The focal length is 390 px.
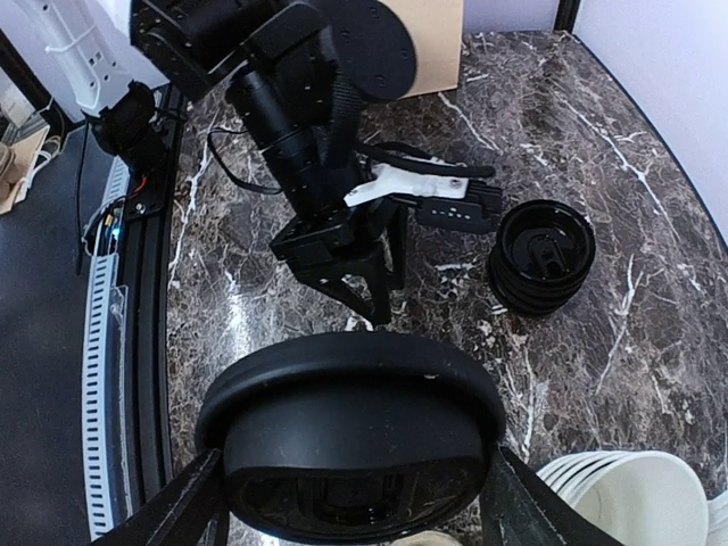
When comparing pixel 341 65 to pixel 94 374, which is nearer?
pixel 341 65

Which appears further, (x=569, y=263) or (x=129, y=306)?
(x=129, y=306)

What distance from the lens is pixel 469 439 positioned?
0.084m

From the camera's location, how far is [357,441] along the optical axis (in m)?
0.075

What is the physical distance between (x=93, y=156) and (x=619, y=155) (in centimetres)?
81.6

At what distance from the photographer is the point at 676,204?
0.387 m

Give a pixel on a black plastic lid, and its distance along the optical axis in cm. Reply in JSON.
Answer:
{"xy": [353, 398], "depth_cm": 8.0}

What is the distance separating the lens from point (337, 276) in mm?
264

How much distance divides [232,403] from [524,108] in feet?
1.778

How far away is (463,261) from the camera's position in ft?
1.281

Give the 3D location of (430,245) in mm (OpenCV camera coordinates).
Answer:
(81, -30, 403)

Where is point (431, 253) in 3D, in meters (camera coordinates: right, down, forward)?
(0.081, -0.021, 0.399)

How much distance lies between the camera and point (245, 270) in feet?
1.365

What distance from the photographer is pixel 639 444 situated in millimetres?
285

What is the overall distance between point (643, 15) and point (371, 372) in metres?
0.691

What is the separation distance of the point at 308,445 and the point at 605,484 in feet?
0.524

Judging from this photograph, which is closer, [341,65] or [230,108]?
[341,65]

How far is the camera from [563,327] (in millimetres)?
348
